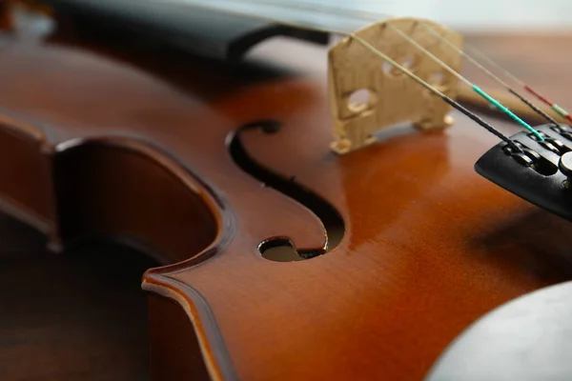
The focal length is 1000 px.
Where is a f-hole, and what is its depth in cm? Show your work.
Pixel: (291, 191)
Opposite edges: (240, 128), (321, 253)
Apparent size = sqrt((321 - 240)^2 + (253 - 128)^2) = 149 px
Real size ≈ 4.0 cm
Depth = focal length * real size / apparent size = 1000 * 4.0 / 149 = 26.8 cm
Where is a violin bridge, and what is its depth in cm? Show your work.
Pixel: (386, 85)
Opposite edges: (334, 121), (458, 33)
Apparent size = sqrt((458 - 334)^2 + (121 - 33)^2) = 152 px
Real size ≈ 4.4 cm
Depth = focal length * real size / apparent size = 1000 * 4.4 / 152 = 28.9 cm
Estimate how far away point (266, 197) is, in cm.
26.3
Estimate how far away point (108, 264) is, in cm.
30.9
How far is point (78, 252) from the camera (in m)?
0.315
